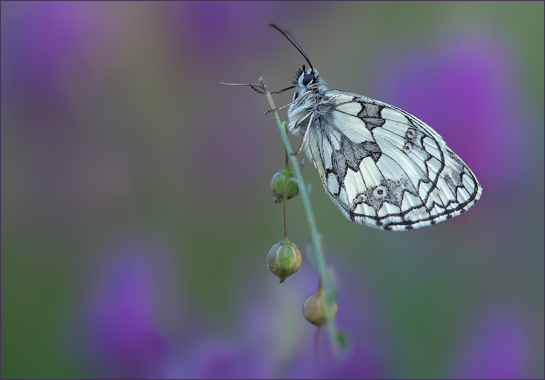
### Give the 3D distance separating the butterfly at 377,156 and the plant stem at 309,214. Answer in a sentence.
The estimated distance from the plant stem at 309,214 to the butterfly at 377,156 is 35 millimeters.

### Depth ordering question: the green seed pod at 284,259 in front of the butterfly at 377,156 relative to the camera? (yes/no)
yes

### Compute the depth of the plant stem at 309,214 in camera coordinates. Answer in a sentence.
The image puts the plant stem at 309,214 at a depth of 75 millimeters.

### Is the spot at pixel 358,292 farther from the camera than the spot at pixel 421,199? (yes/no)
yes

